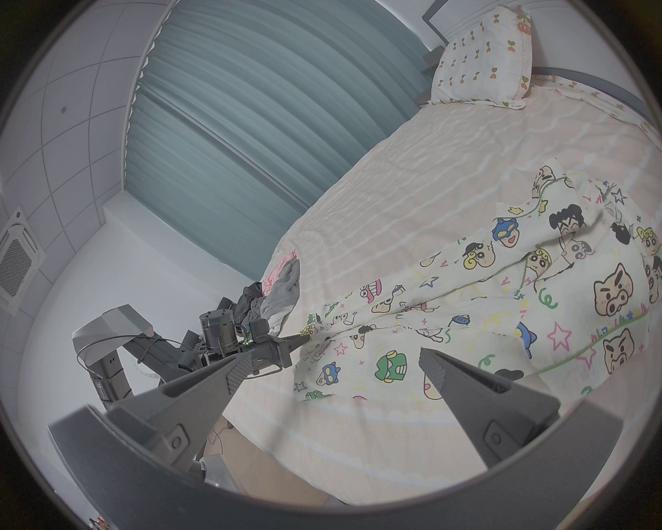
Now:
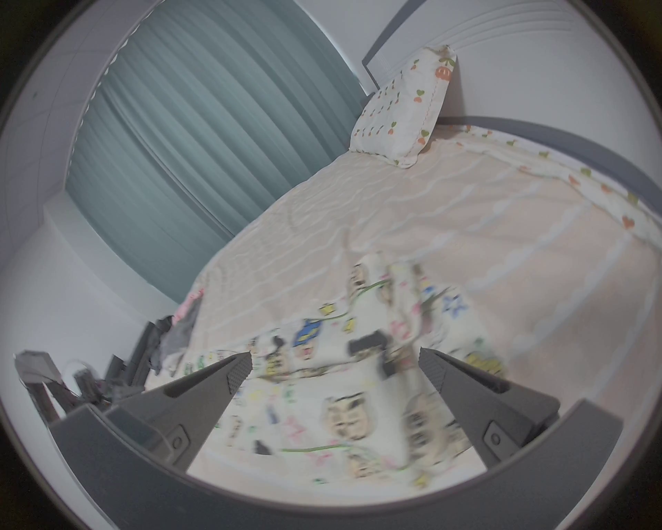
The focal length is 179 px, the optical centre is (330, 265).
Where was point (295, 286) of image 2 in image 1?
[462, 208]
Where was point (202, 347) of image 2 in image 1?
[323, 298]
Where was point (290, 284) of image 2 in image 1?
[453, 208]
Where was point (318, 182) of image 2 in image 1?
[408, 134]
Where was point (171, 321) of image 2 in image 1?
[261, 287]
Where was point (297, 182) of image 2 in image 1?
[371, 145]
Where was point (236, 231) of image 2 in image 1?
[311, 200]
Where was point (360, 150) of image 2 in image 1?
[447, 100]
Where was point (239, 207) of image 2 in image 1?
[312, 178]
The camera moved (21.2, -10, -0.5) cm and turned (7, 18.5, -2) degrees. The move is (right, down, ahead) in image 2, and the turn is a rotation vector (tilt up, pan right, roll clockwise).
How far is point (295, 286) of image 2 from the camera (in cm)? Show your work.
In image 1: (462, 208)
Lens distortion: too large to triangulate
Estimated depth ≈ 34.8 cm
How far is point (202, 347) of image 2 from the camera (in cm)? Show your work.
In image 1: (323, 298)
Lens distortion: too large to triangulate
Estimated depth ≈ 42.9 cm
